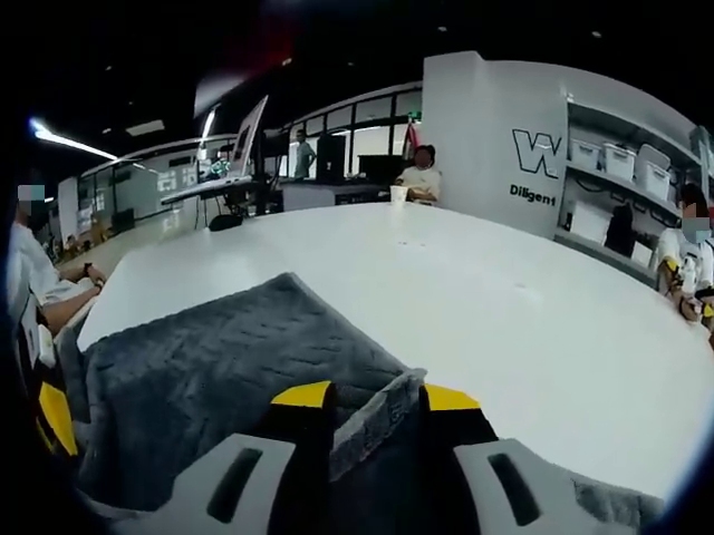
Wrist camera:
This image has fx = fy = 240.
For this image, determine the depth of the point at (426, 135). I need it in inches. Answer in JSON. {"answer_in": 96.4}
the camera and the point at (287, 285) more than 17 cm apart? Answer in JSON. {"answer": true}
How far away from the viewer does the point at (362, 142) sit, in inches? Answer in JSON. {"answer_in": 158.1}
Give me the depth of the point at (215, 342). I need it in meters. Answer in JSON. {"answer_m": 0.163}
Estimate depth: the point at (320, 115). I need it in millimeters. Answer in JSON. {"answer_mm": 4568}
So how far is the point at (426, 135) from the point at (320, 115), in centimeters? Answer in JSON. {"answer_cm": 354.9}
